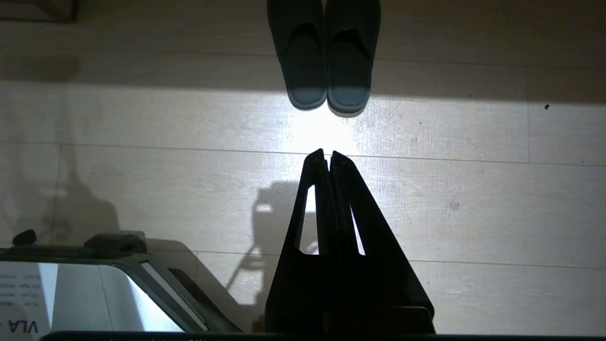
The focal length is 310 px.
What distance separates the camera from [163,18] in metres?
0.619

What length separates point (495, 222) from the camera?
1.920ft

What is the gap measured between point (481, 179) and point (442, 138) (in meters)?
0.110

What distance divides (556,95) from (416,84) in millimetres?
278

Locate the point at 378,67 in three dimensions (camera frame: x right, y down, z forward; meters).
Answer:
(0.146, -0.207, 0.610)

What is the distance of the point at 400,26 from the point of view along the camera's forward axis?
61.5 centimetres

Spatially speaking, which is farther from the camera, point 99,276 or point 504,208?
point 504,208

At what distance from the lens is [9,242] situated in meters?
0.579

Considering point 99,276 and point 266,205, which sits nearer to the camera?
point 99,276

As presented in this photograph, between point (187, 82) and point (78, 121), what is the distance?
0.755 feet

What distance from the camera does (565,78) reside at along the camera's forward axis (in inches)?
23.83

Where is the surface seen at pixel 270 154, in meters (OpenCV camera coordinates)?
(-0.068, -0.033, 0.597)

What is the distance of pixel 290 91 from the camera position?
1.963ft

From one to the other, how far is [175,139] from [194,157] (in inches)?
2.02

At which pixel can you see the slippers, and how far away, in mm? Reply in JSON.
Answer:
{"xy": [324, 52], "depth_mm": 600}

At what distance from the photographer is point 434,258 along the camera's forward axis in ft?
1.902

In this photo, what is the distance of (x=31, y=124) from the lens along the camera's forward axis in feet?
1.975

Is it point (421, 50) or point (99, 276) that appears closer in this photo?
point (99, 276)
